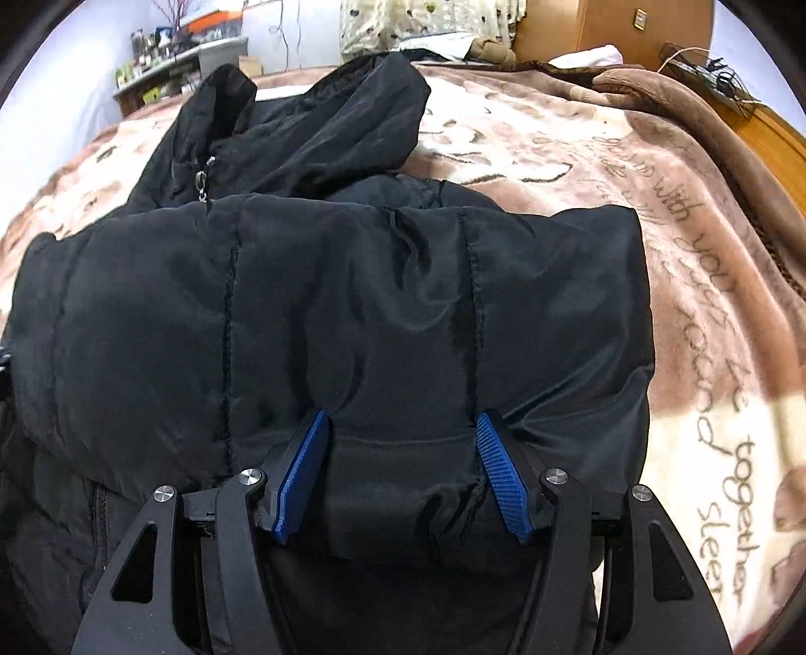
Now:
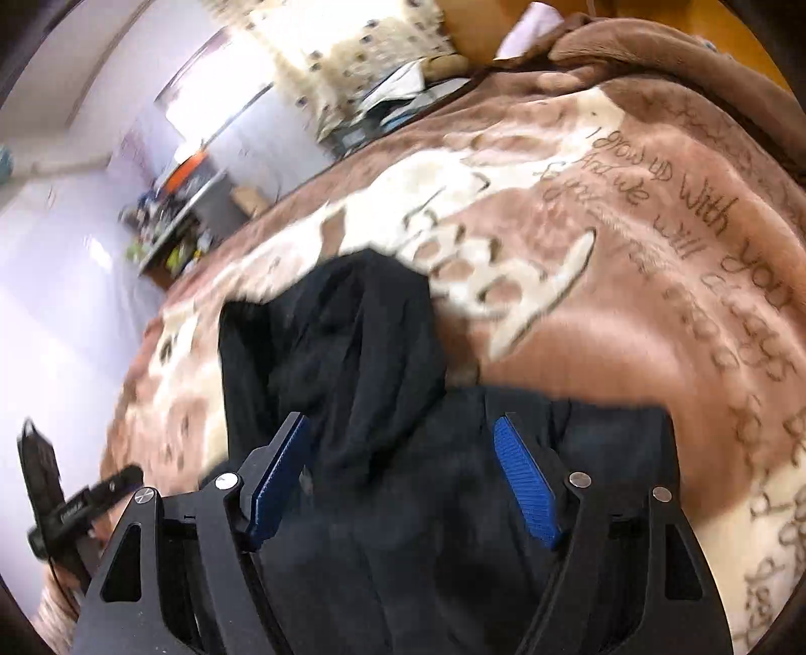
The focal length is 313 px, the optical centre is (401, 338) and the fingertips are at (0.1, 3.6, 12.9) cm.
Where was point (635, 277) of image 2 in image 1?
[597, 199]
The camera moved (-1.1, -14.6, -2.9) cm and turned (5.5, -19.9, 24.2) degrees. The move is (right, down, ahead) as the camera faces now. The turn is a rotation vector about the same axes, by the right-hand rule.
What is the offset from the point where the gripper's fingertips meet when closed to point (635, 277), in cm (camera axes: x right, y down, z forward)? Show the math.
In image 1: (597, 199)
Lens distortion: too large to triangulate
Estimated depth ~ 21.6 cm
Right of the camera ~ 20.8 cm
Down from the camera ~ -5.4 cm
From the fingertips = (right, down, depth) - fingertips = (20.8, -5.4, 21.6) - (0.1, 3.6, 12.9) = (20.7, -9.0, 8.7) cm
Between the fingers? no
